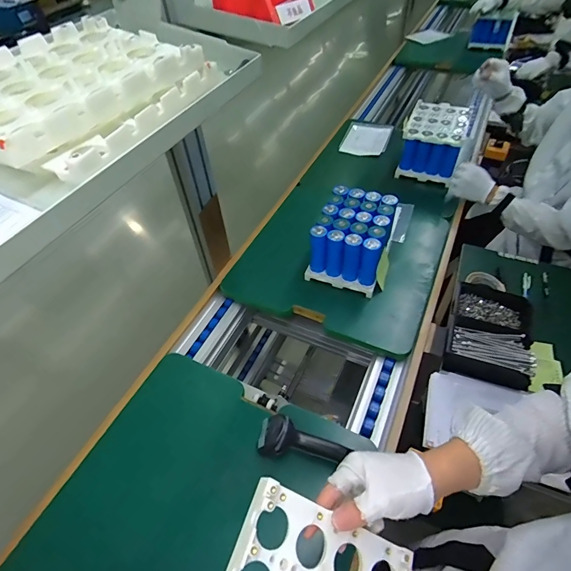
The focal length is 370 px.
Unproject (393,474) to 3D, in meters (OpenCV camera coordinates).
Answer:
(0.105, 0.184, 0.359)

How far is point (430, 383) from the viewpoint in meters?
0.79

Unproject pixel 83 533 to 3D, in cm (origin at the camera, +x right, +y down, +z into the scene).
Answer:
(-35.0, 43.1, 64.1)

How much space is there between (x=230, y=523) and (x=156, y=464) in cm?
18.2

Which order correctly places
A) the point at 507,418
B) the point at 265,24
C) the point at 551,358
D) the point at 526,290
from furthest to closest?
the point at 526,290, the point at 551,358, the point at 265,24, the point at 507,418

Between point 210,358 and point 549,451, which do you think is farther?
point 210,358

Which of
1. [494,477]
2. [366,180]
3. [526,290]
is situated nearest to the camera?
[494,477]

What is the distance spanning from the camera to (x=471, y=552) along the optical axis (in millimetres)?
448

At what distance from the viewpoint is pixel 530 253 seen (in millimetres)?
1149

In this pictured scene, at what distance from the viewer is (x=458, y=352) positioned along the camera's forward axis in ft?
2.59

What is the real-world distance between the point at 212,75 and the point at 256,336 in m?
1.01

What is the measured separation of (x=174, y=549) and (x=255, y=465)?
0.20m

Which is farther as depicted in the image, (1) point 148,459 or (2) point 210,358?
(2) point 210,358

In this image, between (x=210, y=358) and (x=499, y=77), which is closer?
(x=210, y=358)

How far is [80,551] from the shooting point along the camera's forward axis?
62.6cm

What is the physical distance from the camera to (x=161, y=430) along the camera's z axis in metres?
0.77

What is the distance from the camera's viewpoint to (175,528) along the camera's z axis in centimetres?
68.6

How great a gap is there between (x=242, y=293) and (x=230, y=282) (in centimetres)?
4.2

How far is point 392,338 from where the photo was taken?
2.797 ft

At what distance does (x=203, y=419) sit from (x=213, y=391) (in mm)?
61

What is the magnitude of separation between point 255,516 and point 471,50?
2407 mm

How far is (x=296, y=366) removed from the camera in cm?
137.2

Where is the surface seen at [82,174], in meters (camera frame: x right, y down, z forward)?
(-0.176, -0.096, 0.320)
